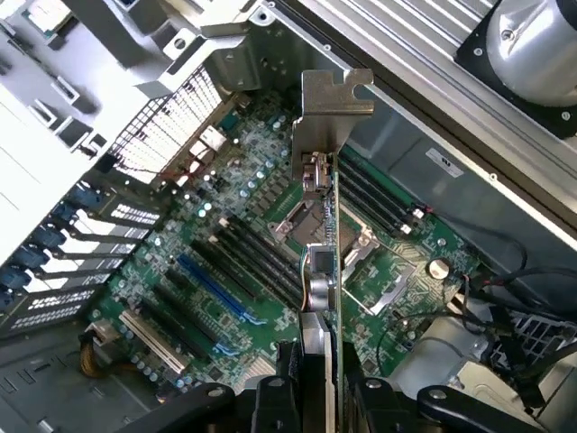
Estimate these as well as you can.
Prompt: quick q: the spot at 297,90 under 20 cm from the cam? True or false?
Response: False

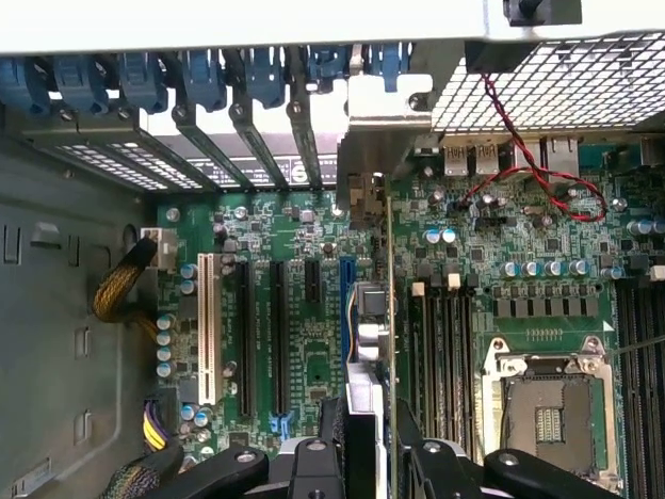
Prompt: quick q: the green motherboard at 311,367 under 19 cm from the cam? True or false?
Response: False

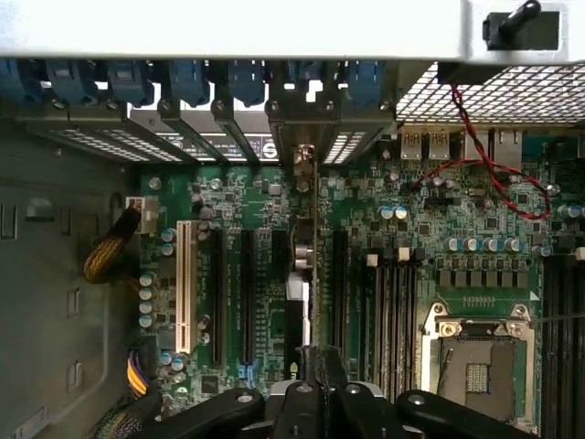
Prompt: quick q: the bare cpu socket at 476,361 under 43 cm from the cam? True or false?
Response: True

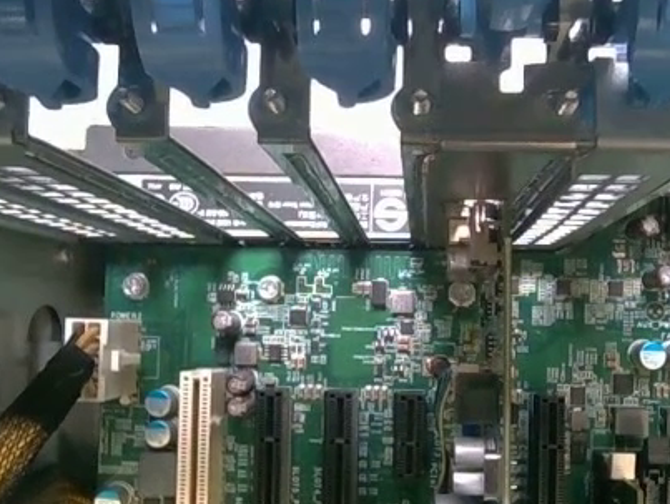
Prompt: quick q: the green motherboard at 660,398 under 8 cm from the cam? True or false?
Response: False

